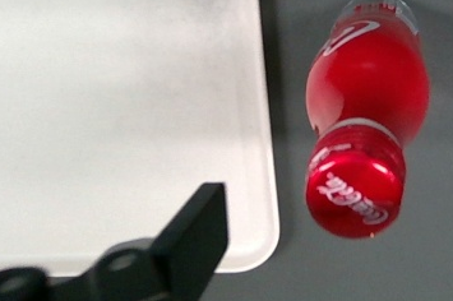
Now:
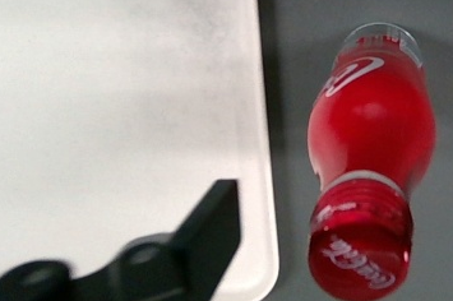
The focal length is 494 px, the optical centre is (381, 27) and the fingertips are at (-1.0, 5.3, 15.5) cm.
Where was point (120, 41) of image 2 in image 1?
[121, 12]
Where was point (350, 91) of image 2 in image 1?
[346, 50]
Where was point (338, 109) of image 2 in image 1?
[335, 66]
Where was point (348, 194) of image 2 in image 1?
[344, 138]
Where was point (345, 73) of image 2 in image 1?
[341, 34]
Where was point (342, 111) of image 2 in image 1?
[339, 68]
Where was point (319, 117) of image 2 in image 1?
[317, 75]
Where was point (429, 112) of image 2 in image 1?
[423, 73]
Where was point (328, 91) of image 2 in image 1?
[325, 51]
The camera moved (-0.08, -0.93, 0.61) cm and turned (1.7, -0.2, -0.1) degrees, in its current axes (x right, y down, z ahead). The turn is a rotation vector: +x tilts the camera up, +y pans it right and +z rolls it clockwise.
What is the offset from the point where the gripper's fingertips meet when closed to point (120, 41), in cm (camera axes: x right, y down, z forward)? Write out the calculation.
Match in image 1: (121, 12)
Lens distortion: small
Without the rotation = (121, 12) rotated by (-1.7, 0.2, 0.1) degrees = (123, 26)
Shift in y = 26 - 41 = -15 px
Pixels from centre = 26 - 27 = -1 px
Depth = (focal length * move down - pixels from centre * move ahead) / shift = (494 * (-0.93) - (-1) * 0.61) / (-15) = (-459.42 - (-0.61)) / (-15) = -458.81 / (-15) = 30.6 cm
Right of the camera = (x - centre x) * depth / focal length = (120 - 381) * 30.6 / 494 = -16.2 cm
Down from the camera = (y - centre y) * depth / focal length = (41 - 27) * 30.6 / 494 = 0.9 cm
Offset = (right, down, depth) - fingertips = (-16.2, 0.9, 30.6) - (-1.0, 5.3, 15.5) = (-15.2, -4.4, 15.1) cm
Would closing now pinch that exact spot? no
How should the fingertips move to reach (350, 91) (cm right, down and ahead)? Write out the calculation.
Match in image 1: (346, 50)
Lens distortion: small
Without the rotation = (346, 50) rotated by (-1.7, 0.2, 0.1) degrees = (348, 65)
Shift in y = 65 - 91 = -26 px
Pixels from centre = 65 - 27 = 38 px
Depth = (focal length * move down - pixels from centre * move ahead) / shift = (494 * (-0.93) - 38 * 0.61) / (-26) = (-459.42 - 23.18) / (-26) = -482.6 / (-26) = 18.6 cm
Right of the camera = (x - centre x) * depth / focal length = (350 - 381) * 18.6 / 494 = -1.2 cm
Down from the camera = (y - centre y) * depth / focal length = (91 - 27) * 18.6 / 494 = 2.4 cm
Offset = (right, down, depth) - fingertips = (-1.2, 2.4, 18.6) - (-1.0, 5.3, 15.5) = (-0.2, -2.9, 3.1) cm
Would closing now pinch that exact spot? no
